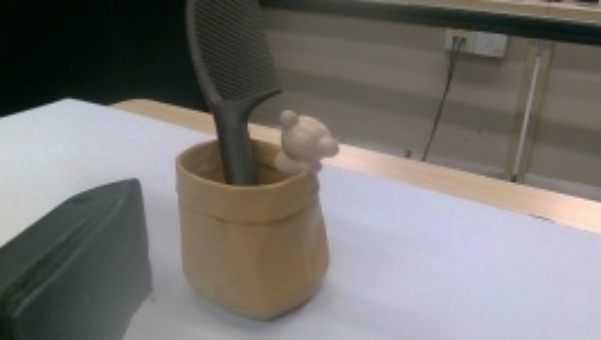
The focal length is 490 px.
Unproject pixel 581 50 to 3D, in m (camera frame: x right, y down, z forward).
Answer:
(0.754, -0.319, 1.241)

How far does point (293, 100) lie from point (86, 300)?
5.582 ft

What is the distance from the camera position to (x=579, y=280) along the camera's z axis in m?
0.291

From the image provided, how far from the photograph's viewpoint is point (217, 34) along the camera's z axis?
30.4 centimetres

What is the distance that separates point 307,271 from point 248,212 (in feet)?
0.166

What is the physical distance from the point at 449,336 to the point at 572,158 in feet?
4.335

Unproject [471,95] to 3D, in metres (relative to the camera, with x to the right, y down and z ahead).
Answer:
(0.515, -0.223, 1.428)

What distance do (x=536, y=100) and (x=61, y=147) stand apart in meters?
1.268

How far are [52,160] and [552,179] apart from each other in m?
1.367

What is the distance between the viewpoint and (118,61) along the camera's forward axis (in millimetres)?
1404

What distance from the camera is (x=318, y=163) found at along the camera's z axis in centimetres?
25.6

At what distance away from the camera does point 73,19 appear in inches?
52.48

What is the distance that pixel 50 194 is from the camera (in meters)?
0.395

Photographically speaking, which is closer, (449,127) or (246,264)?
(246,264)

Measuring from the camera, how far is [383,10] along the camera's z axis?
1.311m

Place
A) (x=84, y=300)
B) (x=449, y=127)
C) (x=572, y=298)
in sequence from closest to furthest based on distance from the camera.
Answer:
(x=84, y=300), (x=572, y=298), (x=449, y=127)

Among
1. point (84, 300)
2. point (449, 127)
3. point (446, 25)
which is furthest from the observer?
point (449, 127)

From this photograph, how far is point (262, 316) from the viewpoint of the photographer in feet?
0.848

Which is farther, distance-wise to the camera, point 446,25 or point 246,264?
point 446,25

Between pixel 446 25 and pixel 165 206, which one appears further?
pixel 446 25

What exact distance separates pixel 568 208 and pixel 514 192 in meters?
0.049

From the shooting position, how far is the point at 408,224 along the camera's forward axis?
0.355m

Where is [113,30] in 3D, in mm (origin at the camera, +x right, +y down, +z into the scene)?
(-511, -386, 1387)
